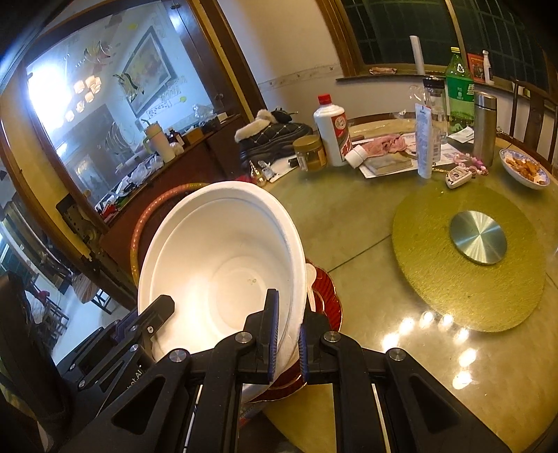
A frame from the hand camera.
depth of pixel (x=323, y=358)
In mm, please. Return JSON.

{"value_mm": 72}

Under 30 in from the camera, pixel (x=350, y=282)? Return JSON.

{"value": true}

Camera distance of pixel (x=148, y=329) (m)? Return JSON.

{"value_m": 0.123}

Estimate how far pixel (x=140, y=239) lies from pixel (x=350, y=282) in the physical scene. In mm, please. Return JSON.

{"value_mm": 1057}

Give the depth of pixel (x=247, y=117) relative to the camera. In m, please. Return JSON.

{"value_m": 1.469}

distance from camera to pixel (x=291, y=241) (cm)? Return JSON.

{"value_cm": 11.0}

